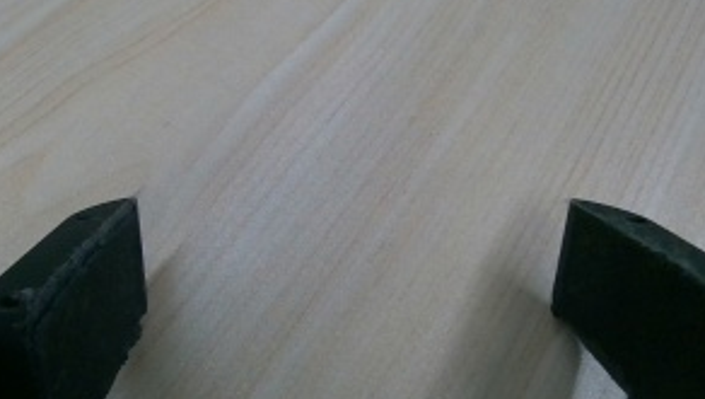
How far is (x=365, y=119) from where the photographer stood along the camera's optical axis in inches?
4.89

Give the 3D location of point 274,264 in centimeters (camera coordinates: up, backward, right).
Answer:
(-1.3, -10.6, -1.6)

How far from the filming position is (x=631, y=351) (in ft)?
0.26

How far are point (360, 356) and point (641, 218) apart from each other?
0.05 metres

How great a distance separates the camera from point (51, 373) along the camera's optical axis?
59mm

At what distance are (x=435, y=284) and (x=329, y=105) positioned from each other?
4.9 cm

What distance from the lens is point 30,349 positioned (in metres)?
0.06

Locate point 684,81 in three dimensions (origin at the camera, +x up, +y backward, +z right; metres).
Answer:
(0.030, -0.138, 0.082)

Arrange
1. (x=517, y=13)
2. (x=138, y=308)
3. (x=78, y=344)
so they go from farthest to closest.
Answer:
(x=517, y=13) > (x=138, y=308) > (x=78, y=344)

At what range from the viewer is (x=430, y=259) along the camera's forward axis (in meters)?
0.11

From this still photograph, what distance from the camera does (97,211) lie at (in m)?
0.08

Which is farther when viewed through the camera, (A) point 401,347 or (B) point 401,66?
(B) point 401,66

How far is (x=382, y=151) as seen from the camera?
12.0 centimetres

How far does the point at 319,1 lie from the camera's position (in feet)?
0.46

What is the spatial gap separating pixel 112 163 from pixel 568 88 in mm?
110

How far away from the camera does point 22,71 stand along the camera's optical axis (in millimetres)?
123

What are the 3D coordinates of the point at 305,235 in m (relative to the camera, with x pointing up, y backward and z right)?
(-0.008, -0.109, -0.010)

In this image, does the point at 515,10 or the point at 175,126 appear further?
the point at 515,10

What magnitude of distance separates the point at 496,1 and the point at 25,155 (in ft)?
0.41

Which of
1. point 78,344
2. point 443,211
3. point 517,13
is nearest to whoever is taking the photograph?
point 78,344

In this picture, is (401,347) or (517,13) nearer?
(401,347)

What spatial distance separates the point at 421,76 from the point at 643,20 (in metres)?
0.07

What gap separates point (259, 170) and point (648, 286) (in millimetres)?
75
